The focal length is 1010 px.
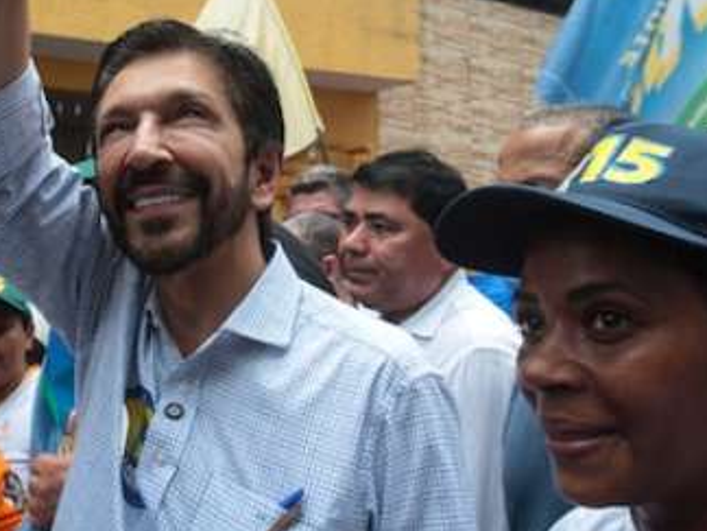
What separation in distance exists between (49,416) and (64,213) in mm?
1888

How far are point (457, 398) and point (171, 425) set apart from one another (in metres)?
1.09

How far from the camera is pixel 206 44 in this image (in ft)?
5.50

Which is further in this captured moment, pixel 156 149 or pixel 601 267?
pixel 156 149

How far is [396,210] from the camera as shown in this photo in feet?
10.1

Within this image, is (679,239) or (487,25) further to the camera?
(487,25)

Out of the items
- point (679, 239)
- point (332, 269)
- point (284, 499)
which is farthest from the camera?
point (332, 269)

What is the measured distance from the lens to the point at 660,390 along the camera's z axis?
127 cm

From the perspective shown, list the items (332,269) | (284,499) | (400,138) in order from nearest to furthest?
1. (284,499)
2. (332,269)
3. (400,138)

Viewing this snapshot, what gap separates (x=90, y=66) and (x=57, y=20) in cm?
84

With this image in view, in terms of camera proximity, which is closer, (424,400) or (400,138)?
(424,400)

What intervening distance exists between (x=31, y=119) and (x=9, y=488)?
5.30 feet

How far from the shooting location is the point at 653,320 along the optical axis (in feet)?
4.22

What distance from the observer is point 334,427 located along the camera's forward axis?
1.54 metres

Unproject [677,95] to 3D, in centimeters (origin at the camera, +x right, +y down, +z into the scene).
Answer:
(129, -70, 427)

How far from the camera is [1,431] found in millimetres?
3606

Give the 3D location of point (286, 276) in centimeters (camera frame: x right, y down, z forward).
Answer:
(-12, 2, 173)

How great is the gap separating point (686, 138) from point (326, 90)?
31.9 feet

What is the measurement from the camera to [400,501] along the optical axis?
1.54 metres

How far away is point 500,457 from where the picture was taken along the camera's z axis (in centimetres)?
247

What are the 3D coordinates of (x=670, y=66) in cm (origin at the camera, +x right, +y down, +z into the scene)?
(128, -82, 431)

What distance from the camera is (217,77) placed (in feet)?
5.44

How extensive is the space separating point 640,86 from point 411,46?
6.59 m
